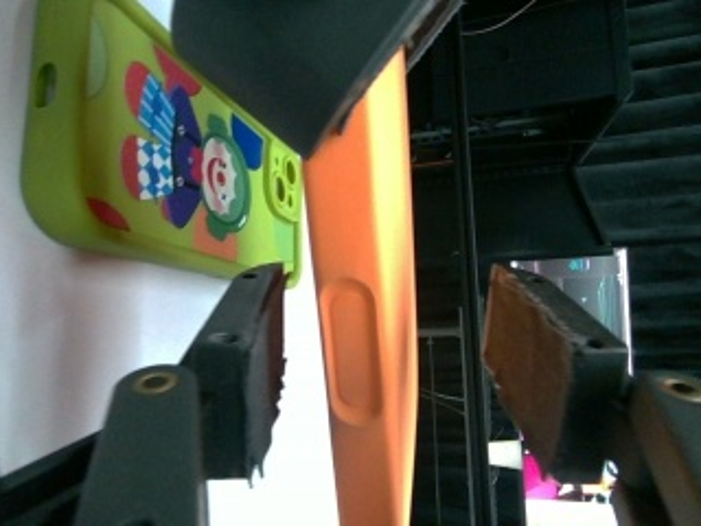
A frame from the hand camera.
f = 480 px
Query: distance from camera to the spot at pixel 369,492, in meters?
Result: 0.079 m.
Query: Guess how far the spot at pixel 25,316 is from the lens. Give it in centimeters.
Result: 11.2 cm.
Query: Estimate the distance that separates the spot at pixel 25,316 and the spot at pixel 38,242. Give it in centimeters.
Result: 1.9 cm.
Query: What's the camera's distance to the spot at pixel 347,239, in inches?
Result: 2.6 in.
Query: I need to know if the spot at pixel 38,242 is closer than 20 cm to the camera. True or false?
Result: True.
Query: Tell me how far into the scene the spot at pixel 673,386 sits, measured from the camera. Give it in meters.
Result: 0.063 m.
